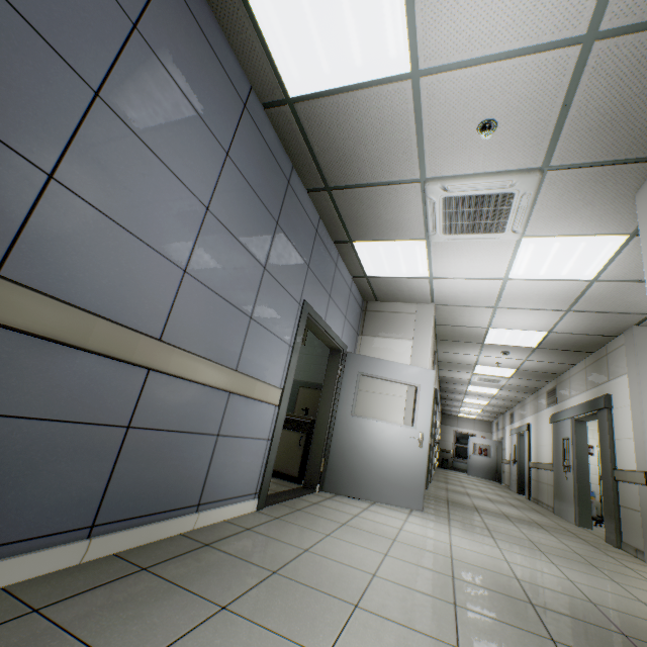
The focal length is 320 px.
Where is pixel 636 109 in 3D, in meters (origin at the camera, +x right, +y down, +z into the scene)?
(2.14, -1.46, 2.21)

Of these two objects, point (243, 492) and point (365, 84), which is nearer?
point (365, 84)

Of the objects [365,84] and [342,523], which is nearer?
[365,84]

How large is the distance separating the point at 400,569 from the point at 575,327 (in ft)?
17.1

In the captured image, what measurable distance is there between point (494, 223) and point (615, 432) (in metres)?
4.63

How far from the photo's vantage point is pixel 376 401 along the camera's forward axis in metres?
5.50

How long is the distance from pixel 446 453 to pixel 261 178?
71.8 ft

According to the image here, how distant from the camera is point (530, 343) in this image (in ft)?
21.7

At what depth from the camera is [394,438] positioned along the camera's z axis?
4.79 m

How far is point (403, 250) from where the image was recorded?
434 cm

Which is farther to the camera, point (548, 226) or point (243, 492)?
point (548, 226)

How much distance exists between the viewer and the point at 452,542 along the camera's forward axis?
11.0ft

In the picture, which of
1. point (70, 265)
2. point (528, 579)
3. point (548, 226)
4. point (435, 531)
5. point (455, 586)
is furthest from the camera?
point (435, 531)

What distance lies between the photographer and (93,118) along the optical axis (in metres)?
1.52

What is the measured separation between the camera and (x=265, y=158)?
2.84 meters

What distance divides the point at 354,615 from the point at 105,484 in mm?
1438

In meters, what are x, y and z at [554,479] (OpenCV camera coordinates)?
(5.66, 3.83, 7.93)

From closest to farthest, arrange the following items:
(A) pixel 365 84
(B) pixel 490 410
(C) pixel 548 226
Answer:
(A) pixel 365 84, (C) pixel 548 226, (B) pixel 490 410

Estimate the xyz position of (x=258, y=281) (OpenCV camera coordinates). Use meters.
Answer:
(-0.58, -0.37, 2.87)

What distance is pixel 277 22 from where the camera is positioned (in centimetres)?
214

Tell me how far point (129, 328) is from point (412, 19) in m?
2.48

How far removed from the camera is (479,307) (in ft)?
18.2

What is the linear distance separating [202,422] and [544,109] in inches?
131
